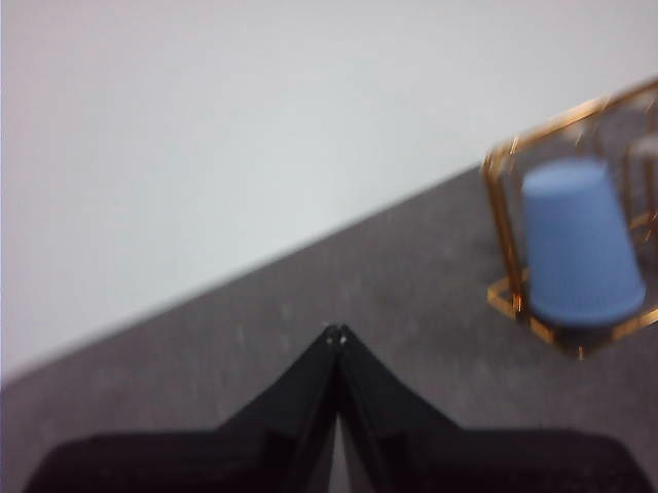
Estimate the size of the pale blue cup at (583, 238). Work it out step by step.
Physical size ≈ 13.0 cm
Edge pixels: (578, 159), (589, 327)
Apparent size = sqrt((589 - 578)^2 + (327 - 159)^2) = 168 px
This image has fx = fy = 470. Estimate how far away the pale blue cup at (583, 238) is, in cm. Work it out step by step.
Depth = focal length * physical size / apparent size = 470 * 13.0 / 168 = 36.4 cm
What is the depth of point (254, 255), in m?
0.79
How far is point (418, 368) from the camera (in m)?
0.44
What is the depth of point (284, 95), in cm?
72.2
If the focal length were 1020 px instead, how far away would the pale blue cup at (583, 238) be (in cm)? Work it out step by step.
Depth = focal length * physical size / apparent size = 1020 * 13.0 / 168 = 78.9 cm
